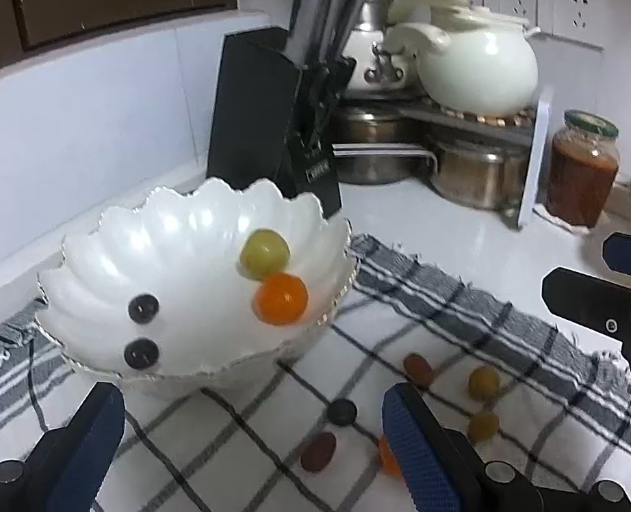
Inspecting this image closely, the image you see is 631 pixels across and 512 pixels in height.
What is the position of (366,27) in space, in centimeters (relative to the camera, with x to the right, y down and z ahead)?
(7.7, -30.3, 49.8)

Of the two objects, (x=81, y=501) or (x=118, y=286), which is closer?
(x=81, y=501)

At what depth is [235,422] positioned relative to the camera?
286 mm

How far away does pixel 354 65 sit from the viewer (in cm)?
40.8

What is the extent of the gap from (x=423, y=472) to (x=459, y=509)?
19 millimetres

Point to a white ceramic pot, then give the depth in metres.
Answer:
(478,67), 0.416 metres

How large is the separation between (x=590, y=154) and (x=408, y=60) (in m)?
0.274

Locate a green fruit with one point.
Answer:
[263, 253]

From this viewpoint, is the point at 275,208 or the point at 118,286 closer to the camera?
the point at 118,286

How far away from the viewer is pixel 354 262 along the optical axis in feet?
1.087

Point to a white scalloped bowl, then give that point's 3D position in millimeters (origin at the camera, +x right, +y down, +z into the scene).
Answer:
(176, 238), at (-152, -21, 447)

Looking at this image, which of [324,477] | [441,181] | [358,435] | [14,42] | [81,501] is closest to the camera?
[81,501]

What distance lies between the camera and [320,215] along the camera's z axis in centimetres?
40.9

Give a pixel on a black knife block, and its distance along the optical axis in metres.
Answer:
(279, 115), 0.411 metres

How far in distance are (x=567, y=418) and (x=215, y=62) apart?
1.890 feet

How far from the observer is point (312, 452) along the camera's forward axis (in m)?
0.254

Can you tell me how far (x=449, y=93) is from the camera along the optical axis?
18.01 inches

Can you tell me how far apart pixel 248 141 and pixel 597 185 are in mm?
450

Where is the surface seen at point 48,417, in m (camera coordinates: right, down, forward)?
(-0.214, 0.132, 0.274)

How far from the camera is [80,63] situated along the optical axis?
0.368 meters

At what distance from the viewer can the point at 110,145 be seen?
0.439 meters
